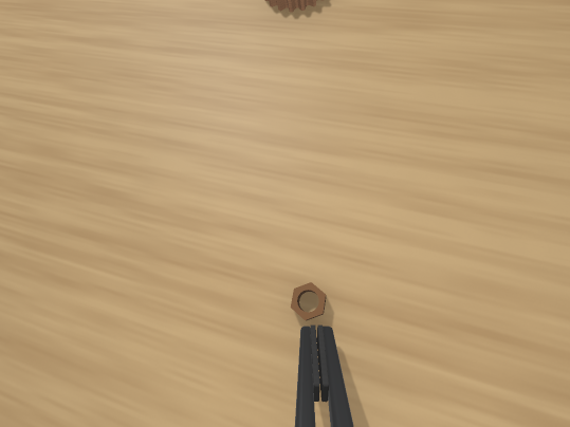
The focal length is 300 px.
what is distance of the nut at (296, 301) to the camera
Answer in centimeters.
14.7 cm
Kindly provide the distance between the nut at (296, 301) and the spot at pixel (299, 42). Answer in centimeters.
17.9 cm
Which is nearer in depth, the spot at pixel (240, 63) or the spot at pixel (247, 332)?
the spot at pixel (247, 332)
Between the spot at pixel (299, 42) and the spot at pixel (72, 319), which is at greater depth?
the spot at pixel (299, 42)
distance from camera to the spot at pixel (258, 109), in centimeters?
20.3 cm
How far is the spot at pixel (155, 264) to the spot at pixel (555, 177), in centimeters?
22.3 cm
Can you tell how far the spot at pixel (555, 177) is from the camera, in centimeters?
15.5 cm
